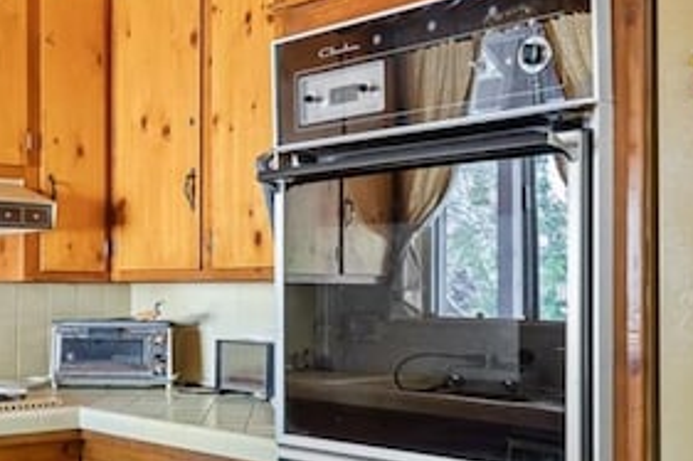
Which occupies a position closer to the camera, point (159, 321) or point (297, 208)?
point (297, 208)

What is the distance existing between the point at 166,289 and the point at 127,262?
361mm

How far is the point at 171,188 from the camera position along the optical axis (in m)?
2.92

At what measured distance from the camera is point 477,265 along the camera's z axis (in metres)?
1.84

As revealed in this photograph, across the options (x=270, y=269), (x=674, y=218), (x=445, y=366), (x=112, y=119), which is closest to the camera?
(x=674, y=218)

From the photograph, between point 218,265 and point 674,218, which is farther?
point 218,265

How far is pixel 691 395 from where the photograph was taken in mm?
1575

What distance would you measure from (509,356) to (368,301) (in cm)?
32

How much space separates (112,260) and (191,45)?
2.32 ft

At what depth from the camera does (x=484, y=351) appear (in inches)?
72.0

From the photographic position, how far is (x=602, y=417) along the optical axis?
5.43ft

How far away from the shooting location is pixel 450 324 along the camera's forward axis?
189 cm

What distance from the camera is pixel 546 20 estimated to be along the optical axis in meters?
1.75

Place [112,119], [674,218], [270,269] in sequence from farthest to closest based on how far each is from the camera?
[112,119]
[270,269]
[674,218]

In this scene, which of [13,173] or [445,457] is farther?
[13,173]

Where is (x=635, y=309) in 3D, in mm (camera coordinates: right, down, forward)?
(416, 117, 1643)

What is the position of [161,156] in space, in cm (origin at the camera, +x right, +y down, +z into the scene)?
(-52, -21, 295)

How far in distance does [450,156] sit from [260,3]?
1.01m

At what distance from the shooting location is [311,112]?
2.10m

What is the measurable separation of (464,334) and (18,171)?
1.64m

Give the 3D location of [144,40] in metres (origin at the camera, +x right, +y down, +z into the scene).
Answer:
(-0.59, -0.55, 3.03)

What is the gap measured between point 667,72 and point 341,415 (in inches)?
33.4

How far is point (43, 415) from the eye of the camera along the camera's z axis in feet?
8.63
